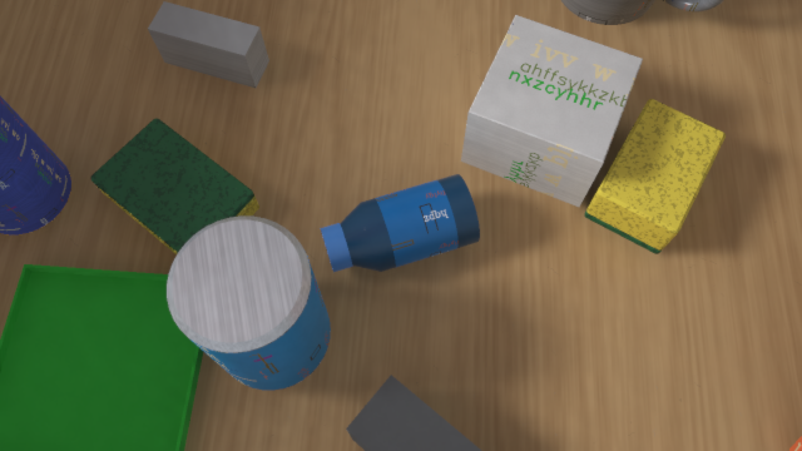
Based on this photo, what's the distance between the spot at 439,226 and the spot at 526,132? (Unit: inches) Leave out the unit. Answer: 3.2
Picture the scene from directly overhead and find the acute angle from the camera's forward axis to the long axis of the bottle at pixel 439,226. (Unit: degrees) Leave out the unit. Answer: 73
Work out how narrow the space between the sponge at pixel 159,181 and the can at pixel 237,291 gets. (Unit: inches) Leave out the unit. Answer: 1.3
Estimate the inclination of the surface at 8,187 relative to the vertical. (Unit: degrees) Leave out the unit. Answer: 0
